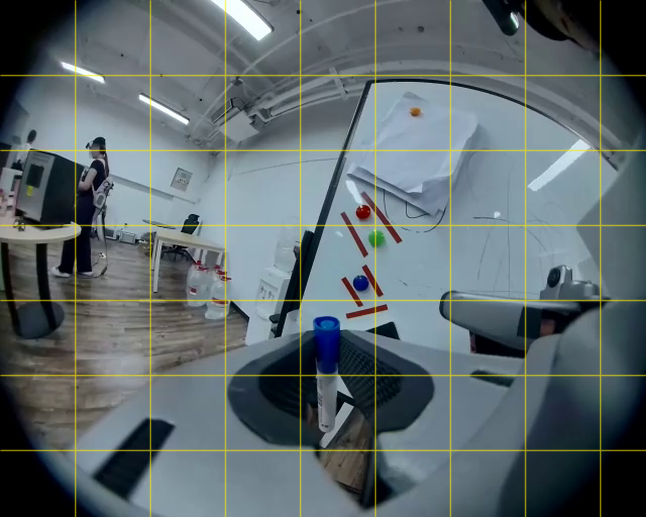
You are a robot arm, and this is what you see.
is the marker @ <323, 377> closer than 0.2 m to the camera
yes
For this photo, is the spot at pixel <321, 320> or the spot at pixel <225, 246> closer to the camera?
spot at pixel <321, 320>
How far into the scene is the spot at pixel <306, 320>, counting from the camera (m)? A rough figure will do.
0.3
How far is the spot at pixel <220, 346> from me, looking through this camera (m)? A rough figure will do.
1.2
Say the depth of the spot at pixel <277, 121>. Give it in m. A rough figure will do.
2.2
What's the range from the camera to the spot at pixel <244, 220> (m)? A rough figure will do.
2.1
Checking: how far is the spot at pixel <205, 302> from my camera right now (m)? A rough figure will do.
1.7
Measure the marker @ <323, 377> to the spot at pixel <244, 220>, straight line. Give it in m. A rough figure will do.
2.4
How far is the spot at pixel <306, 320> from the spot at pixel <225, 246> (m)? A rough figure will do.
2.5
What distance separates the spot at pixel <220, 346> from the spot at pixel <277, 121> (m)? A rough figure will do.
3.5
